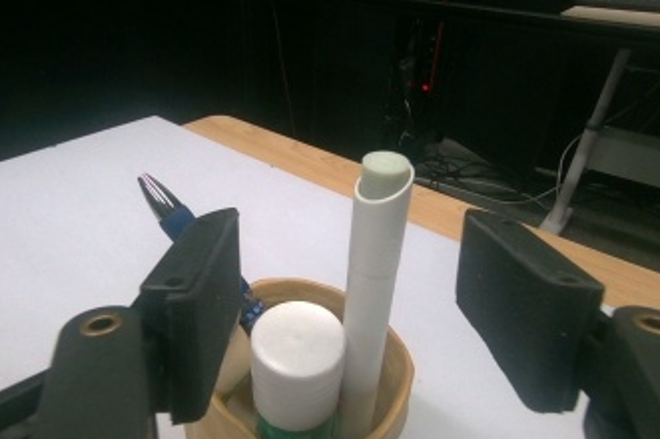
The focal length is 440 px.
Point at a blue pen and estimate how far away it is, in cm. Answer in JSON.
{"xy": [174, 216], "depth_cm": 14.7}
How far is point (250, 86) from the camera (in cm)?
137.1
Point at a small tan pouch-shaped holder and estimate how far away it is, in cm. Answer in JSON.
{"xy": [222, 434], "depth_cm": 12.8}
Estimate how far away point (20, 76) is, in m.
0.89
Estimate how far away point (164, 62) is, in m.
1.16
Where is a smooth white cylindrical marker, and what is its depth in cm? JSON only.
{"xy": [383, 188], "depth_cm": 9.2}
